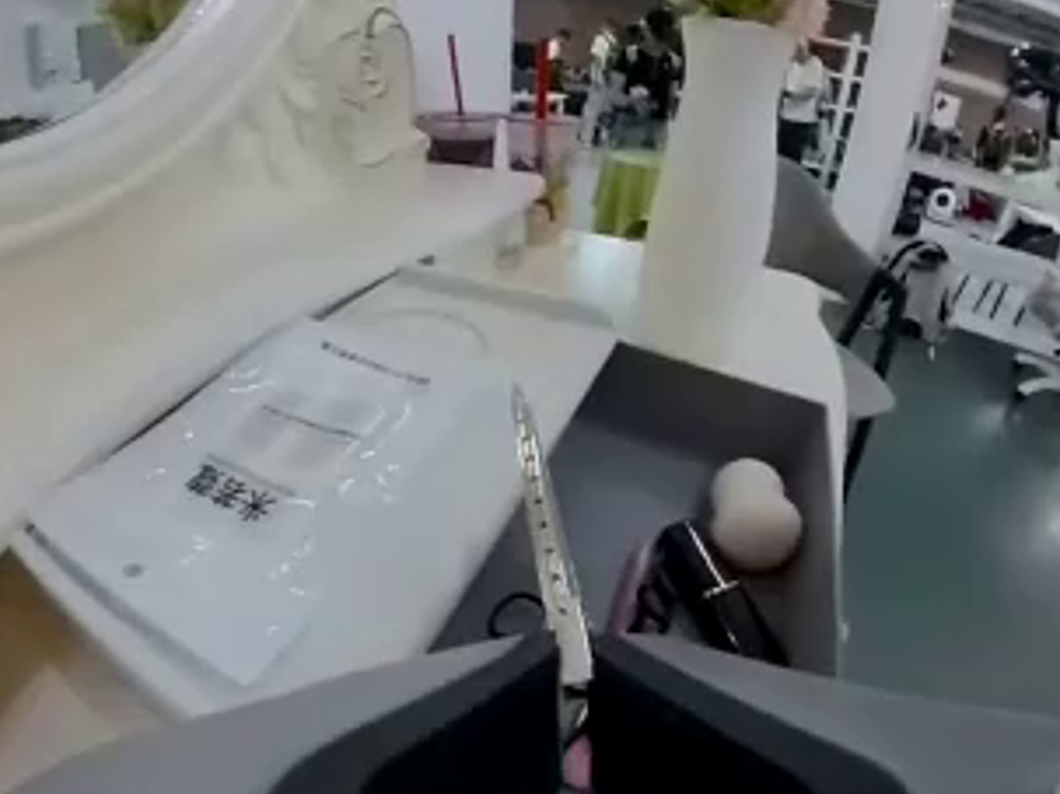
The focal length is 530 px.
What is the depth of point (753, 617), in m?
0.197
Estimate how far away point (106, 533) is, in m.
0.134
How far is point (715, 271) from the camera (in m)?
0.368
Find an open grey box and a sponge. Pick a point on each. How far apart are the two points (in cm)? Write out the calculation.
Open grey box: at (659, 410), depth ≈ 29.5 cm
Sponge: at (753, 512), depth ≈ 22.5 cm
Difference in the image plane ≈ 5.2 cm
Depth difference = 29.5 − 22.5 = 7.0 cm
Total distance = √(difference in the image plane² + depth difference²) = √(5.2² + 7.0²) = 8.7 cm
